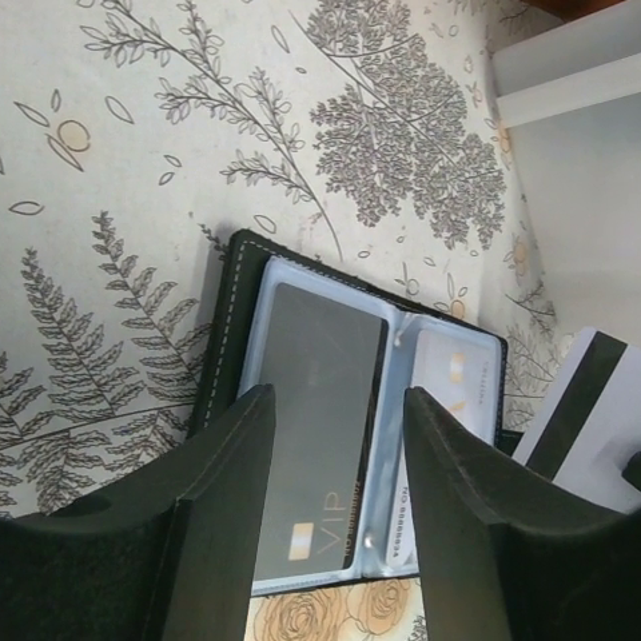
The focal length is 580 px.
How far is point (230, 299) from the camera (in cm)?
15.8
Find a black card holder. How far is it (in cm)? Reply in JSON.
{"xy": [253, 250], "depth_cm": 16.2}
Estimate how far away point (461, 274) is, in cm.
24.9
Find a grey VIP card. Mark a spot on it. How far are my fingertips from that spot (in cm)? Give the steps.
Where the fingertips would meet: pixel (340, 399), depth ≈ 14.9 cm
Grey VIP card: pixel (323, 347), depth ≈ 18.0 cm
Ahead = object depth - fingertip depth = 18.0 - 14.9 = 3.1 cm
Right of the fingertips ≈ -0.6 cm
Down from the fingertips ≈ -1.2 cm
Total distance = √(ahead² + right² + down²) = √(3.1² + (-0.6)² + (-1.2)²) = 3.4 cm
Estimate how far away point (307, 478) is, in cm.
17.5
